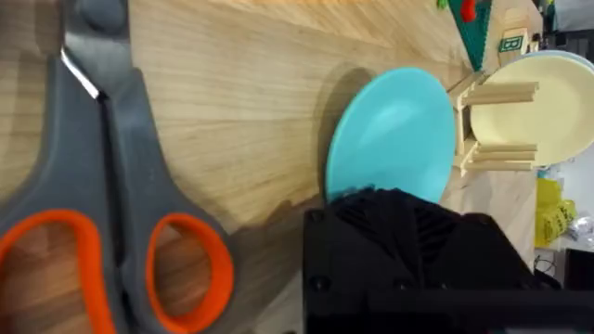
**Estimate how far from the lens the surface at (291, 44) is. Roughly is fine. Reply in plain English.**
The depth is 163 mm.

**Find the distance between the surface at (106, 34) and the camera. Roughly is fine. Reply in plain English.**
I'd say 94 mm.

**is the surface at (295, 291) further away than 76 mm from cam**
yes

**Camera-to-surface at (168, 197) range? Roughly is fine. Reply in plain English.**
Its depth is about 107 mm.

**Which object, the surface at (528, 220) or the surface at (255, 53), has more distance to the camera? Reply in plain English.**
The surface at (528, 220).

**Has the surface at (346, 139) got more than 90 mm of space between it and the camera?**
yes

